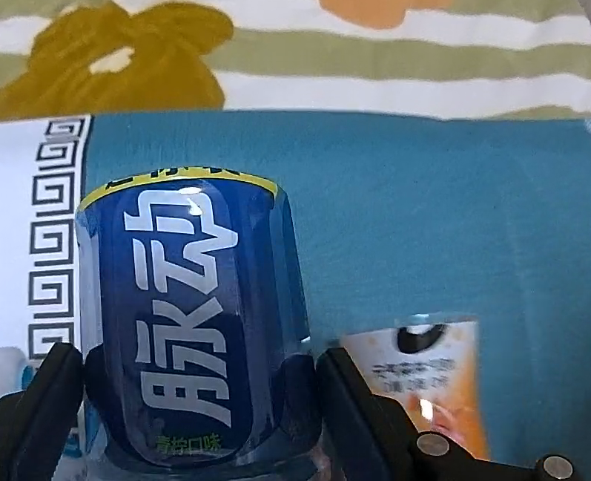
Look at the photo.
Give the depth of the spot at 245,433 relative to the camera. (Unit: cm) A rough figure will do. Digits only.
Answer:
9
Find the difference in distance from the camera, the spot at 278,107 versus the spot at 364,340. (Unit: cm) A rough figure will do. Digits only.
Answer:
30
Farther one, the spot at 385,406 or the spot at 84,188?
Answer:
spot at 84,188
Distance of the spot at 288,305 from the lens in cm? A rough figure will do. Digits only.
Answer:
11
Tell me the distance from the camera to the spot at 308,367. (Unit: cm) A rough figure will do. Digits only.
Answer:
11
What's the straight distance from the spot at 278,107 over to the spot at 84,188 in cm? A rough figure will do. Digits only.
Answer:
30
